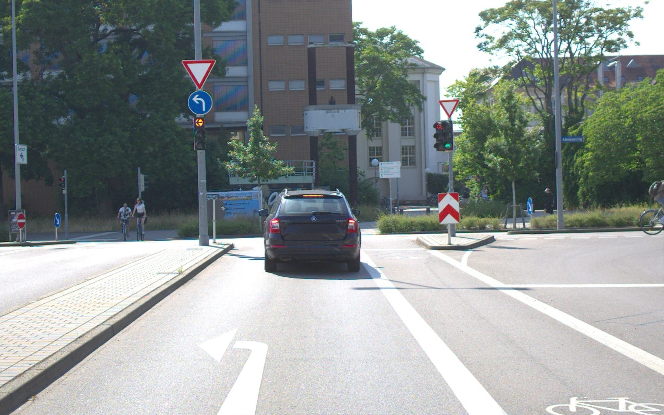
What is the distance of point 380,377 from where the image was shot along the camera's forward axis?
9.44 m

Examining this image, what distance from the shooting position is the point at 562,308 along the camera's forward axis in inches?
581

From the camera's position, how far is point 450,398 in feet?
27.9

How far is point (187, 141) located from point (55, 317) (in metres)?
58.1

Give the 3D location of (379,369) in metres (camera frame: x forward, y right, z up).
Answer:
(9.88, 0.41, -1.38)

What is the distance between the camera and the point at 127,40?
3008 inches

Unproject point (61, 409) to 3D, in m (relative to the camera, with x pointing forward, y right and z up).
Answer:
(8.10, -1.83, -1.40)

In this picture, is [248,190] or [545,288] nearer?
[545,288]

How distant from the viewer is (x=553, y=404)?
27.3 feet

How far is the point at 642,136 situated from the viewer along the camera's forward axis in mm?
60372

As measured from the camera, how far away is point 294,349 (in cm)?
1115

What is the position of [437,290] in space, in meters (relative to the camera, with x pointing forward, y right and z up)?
(17.36, 1.58, -1.27)

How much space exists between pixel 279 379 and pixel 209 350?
1.77 metres

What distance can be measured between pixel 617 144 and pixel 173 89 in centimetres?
2565

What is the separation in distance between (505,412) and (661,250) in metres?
20.3

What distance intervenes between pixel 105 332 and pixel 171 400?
3215mm

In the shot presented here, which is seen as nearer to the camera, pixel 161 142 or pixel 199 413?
pixel 199 413

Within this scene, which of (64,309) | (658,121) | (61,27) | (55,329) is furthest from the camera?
(61,27)

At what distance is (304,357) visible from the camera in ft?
34.7

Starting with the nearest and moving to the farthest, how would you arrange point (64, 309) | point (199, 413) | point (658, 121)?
point (199, 413) < point (64, 309) < point (658, 121)

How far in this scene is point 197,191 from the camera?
74.4 meters

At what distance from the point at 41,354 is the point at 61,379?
760 mm

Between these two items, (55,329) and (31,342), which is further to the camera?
(55,329)
